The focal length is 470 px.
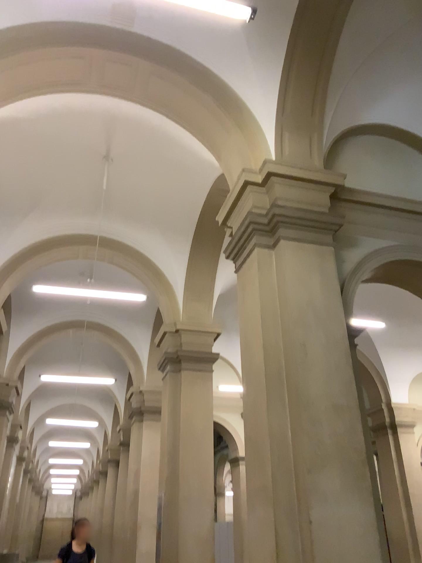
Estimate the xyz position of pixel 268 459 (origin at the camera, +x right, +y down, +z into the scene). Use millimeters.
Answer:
(434, 1385, 3629)

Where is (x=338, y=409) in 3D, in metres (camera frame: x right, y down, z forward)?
(0.99, 1.01, 3.67)

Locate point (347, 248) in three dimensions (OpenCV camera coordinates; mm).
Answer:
(1359, -316, 4719)

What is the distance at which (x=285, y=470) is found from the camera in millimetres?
3547

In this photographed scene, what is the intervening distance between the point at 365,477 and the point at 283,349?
3.66 feet

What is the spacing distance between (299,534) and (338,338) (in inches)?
60.8

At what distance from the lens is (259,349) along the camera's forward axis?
404cm

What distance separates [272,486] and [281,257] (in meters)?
1.89

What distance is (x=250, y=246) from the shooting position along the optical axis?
4527 mm

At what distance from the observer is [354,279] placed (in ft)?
15.1

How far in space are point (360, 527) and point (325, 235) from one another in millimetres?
2464

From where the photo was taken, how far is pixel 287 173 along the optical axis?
15.2 feet

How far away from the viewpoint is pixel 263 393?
3.85 m

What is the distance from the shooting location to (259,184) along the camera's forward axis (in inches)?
182

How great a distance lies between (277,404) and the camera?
148 inches

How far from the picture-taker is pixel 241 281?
15.0 ft
